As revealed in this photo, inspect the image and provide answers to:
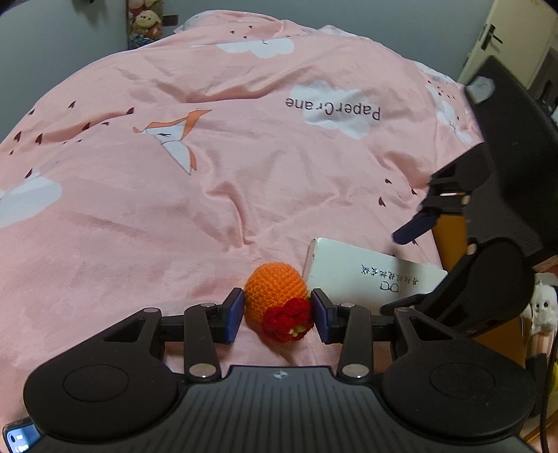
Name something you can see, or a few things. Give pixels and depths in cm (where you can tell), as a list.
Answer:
- orange crochet toy (275, 285): 14.6 cm
- pink bedsheet (209, 174): 27.3 cm
- white plush (544, 307)
- phone (17, 435)
- door (515, 38)
- box (348, 272): 21.8 cm

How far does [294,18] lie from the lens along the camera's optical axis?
1341 mm

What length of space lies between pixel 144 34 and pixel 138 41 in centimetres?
6.2

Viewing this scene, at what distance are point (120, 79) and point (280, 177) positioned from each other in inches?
11.60

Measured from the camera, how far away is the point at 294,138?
35.5cm

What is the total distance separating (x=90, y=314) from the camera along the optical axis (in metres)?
0.10

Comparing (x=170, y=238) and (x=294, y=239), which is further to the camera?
(x=294, y=239)

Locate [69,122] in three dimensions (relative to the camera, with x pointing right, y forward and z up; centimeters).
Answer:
(-27.5, 23.5, 14.3)

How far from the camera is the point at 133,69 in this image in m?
0.30

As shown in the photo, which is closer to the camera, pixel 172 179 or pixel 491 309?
pixel 491 309

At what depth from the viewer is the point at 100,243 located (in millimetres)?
135

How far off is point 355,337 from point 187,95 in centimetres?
38.9

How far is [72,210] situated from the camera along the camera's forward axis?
13.5cm

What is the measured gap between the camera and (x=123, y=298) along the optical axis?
0.12 m

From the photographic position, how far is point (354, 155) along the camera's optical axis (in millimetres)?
388

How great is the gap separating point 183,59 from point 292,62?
0.21 m

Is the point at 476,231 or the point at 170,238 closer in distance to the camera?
the point at 476,231

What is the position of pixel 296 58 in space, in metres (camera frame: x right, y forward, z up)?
(0.033, 0.431, 0.341)
